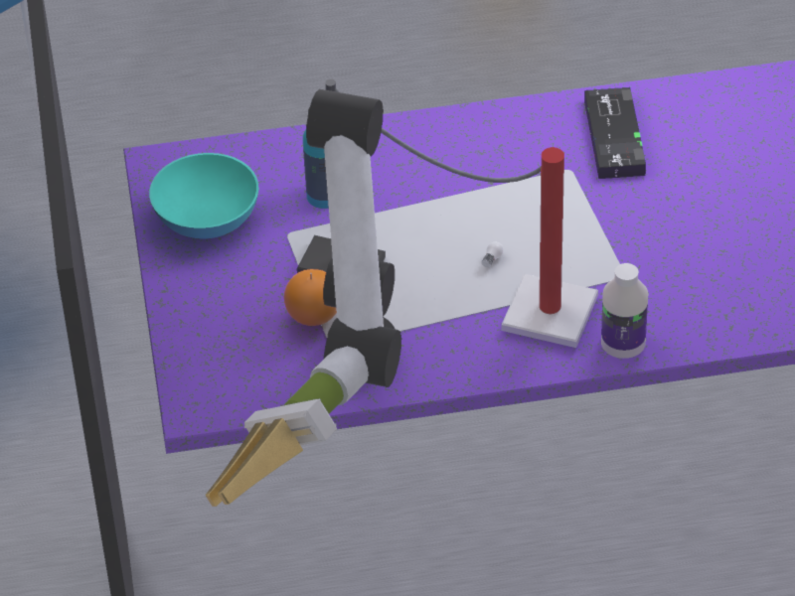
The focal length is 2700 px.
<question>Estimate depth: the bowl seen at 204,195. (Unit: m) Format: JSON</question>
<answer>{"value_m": 3.75}</answer>
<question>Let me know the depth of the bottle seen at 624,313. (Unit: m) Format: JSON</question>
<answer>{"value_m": 3.46}</answer>
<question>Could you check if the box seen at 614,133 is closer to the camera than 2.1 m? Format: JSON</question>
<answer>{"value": false}</answer>
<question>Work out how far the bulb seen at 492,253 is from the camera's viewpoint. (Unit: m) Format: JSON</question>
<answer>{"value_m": 3.63}</answer>
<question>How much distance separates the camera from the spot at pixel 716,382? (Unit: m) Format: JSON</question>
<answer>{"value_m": 4.60}</answer>
